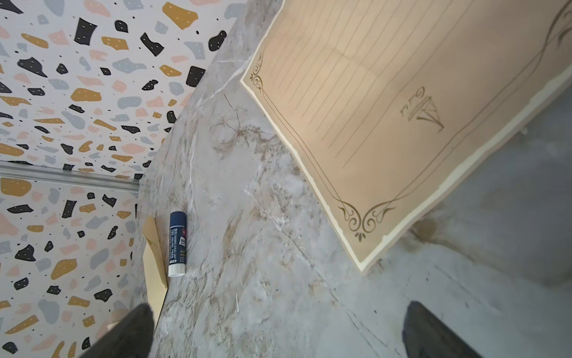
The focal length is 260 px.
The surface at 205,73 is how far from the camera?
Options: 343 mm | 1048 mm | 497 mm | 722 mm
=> 497 mm
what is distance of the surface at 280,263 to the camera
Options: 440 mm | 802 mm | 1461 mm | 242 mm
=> 242 mm
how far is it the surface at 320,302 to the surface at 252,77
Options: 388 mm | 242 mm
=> 242 mm
